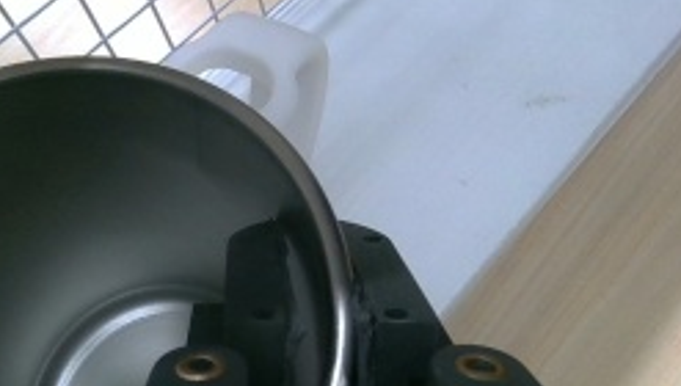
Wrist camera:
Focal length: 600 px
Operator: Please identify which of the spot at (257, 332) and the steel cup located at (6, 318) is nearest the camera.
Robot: the spot at (257, 332)
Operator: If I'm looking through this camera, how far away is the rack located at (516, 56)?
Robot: about 24.7 centimeters
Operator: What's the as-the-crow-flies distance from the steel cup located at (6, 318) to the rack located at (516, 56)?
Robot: about 20.3 centimeters
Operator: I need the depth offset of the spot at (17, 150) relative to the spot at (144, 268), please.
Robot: about -3.7 centimeters
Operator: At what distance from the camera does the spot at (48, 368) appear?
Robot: about 15.4 centimeters
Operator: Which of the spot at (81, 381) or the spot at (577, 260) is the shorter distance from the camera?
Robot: the spot at (81, 381)
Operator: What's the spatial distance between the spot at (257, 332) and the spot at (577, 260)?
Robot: about 16.2 centimeters
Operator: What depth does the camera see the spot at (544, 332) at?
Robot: about 19.9 centimeters
